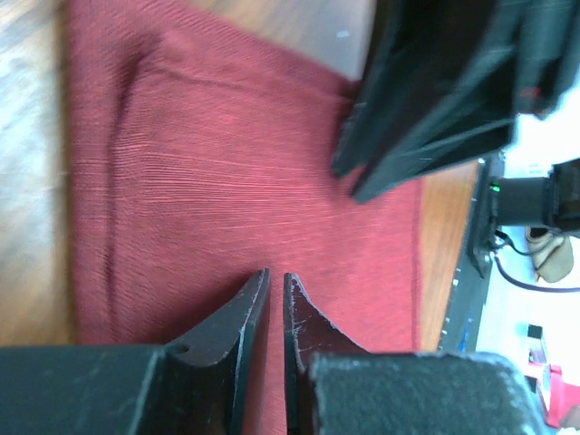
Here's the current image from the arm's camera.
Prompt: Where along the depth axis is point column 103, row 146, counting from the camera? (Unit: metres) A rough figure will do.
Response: The camera is separated from point column 103, row 146 by 0.11 metres.

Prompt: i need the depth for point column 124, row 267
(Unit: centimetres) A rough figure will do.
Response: The depth of point column 124, row 267 is 11 centimetres.

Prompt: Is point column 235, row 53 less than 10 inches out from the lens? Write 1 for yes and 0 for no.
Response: 1

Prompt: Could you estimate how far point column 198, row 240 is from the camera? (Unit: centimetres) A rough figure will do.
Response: Point column 198, row 240 sits 13 centimetres from the camera.

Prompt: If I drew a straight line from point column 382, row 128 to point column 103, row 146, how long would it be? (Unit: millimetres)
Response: The 3D distance between point column 382, row 128 and point column 103, row 146 comes to 129 millimetres.

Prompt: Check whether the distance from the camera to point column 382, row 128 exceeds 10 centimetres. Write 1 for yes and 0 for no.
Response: 1

